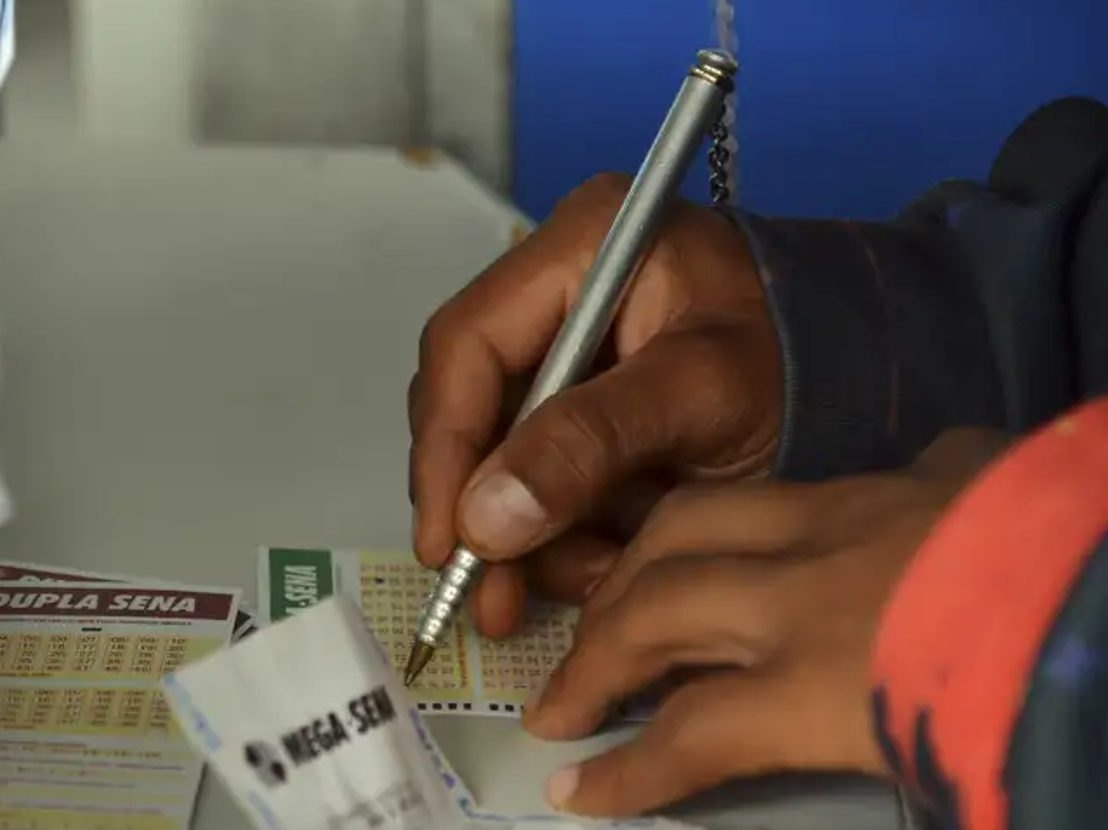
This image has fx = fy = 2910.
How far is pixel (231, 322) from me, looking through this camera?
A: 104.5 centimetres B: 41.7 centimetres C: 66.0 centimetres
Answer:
C: 66.0 centimetres
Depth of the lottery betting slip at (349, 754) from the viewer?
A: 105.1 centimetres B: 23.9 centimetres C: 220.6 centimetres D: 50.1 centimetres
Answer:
D: 50.1 centimetres
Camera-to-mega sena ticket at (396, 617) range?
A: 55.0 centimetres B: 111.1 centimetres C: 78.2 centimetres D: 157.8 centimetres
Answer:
A: 55.0 centimetres
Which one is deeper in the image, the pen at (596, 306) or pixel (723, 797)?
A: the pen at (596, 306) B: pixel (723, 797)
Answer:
A: the pen at (596, 306)
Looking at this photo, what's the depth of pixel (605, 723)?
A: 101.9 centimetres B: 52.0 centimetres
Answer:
B: 52.0 centimetres
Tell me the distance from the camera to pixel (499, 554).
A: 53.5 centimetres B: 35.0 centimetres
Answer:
A: 53.5 centimetres
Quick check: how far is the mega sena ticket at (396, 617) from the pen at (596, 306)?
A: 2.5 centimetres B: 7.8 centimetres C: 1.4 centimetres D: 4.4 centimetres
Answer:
B: 7.8 centimetres
